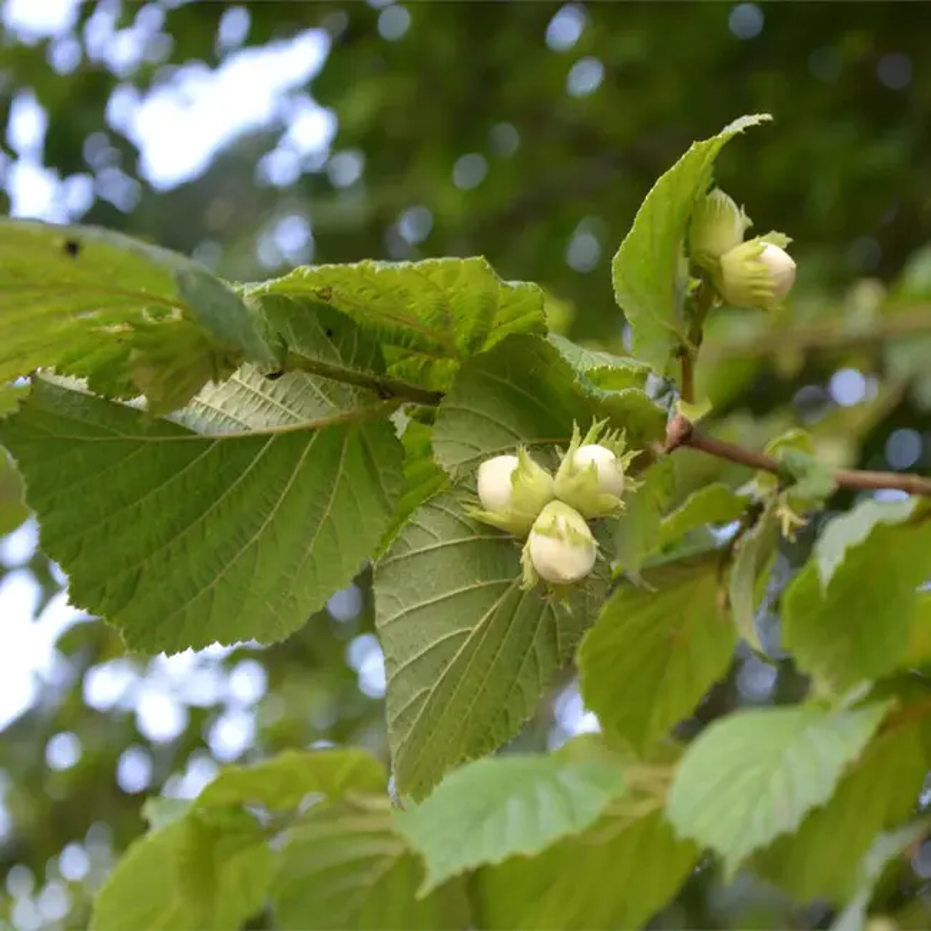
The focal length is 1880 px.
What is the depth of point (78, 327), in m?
0.42
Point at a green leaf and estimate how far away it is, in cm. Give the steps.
Position in the image: (466, 639)
Endpoints: (420, 797), (460, 490)
Span in the image = sqrt((460 - 420)^2 + (797 - 490)^2) = 310 px
Actual span: about 7.6 cm
Distance = focal length * actual span / span in the image = 1880 * 7.6 / 310 = 46.1 cm
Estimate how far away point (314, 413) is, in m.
0.46
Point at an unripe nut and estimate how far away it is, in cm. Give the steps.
Position in the image: (755, 275)
Endpoints: (715, 282), (794, 268)
Span in the image = sqrt((794 - 715)^2 + (282 - 268)^2) = 80 px
Actual span: about 2.0 cm
Distance = focal length * actual span / span in the image = 1880 * 2.0 / 80 = 47.0 cm
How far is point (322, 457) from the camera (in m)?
0.47
